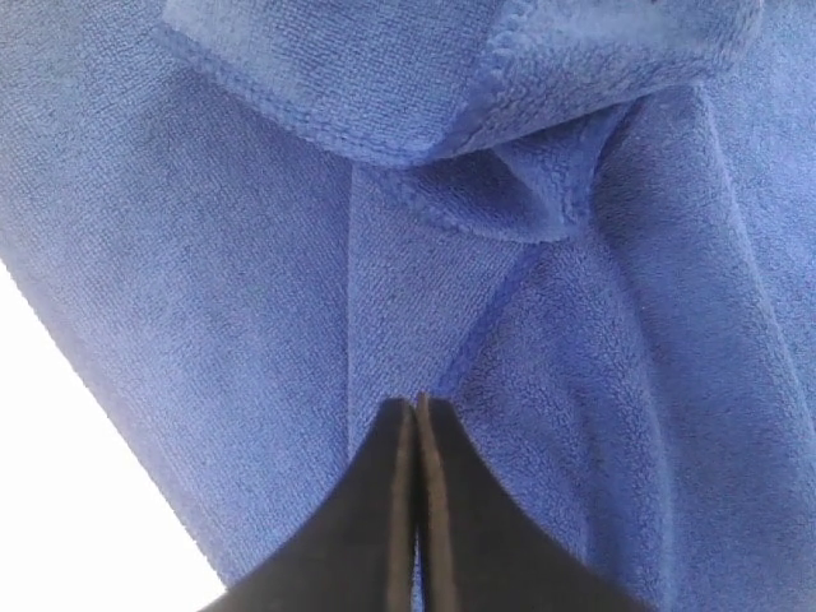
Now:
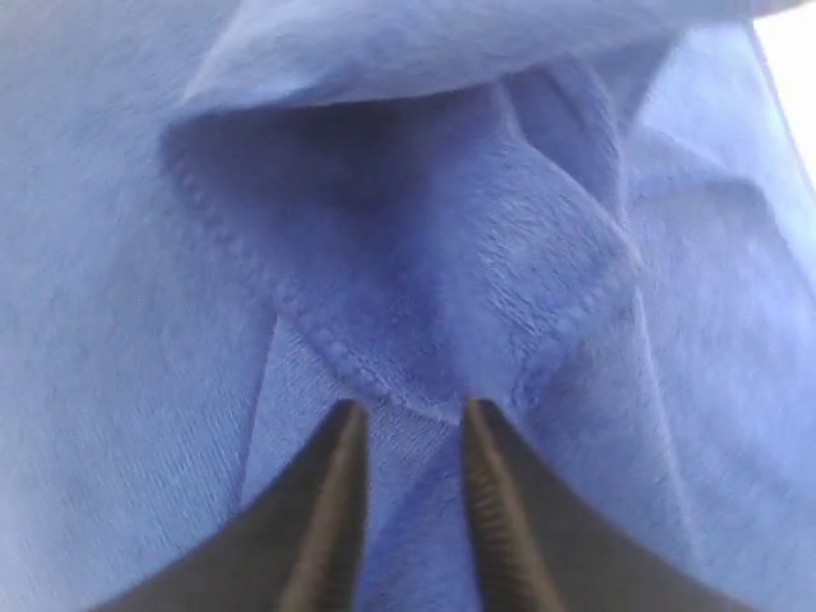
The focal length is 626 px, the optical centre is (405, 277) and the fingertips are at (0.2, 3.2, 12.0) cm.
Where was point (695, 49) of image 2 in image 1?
out of view
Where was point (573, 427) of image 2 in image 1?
[645, 229]
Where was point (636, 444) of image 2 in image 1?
[707, 233]
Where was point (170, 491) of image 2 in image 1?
[290, 317]
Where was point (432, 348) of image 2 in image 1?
[494, 180]
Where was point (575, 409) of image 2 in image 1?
[644, 212]
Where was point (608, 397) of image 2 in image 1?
[674, 194]
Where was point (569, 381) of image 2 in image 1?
[630, 188]
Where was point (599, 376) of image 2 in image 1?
[663, 177]
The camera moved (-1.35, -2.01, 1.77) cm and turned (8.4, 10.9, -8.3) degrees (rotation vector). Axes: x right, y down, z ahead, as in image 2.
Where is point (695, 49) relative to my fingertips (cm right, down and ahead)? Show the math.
Match in image 1: out of view, so can't triangulate
Estimated depth ≈ 22.5 cm
Right of the camera ≈ 10.3 cm
Down from the camera ≈ -8.1 cm
Offset = (right, down, depth) − fingertips = (10.3, -8.1, 22.5) − (0.2, 3.2, 12.0) = (10.1, -11.3, 10.5) cm
Between the fingers? no
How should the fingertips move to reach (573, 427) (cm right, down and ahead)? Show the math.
Match in image 1: (645, 229)
Lens distortion: small
Corrected for the turn = (645, 229) rotated by (-8.4, -10.9, 8.3) degrees = (515, 346)
Parallax in y = 346 − 427 = -81 px
Pixels from centre = 346 − 277 = 69 px
Depth = (focal length × move down − pixels from centre × move ahead) ÷ parallax = (626 × (-2.01) − 69 × 1.77) ÷ (-81) = (-1258.26 − 122.13) ÷ (-81) = -1380.39 ÷ (-81) = 17.0 cm
Right of the camera = (x − centre x) × depth ÷ focal length = (573 − 405) × 17.0 ÷ 626 = 4.6 cm
Down from the camera = (y − centre y) × depth ÷ focal length = (427 − 277) × 17.0 ÷ 626 = 4.1 cm
Offset = (right, down, depth) − fingertips = (4.6, 4.1, 17.0) − (0.2, 3.2, 12.0) = (4.4, 0.9, 5.0) cm
Between the fingers? no
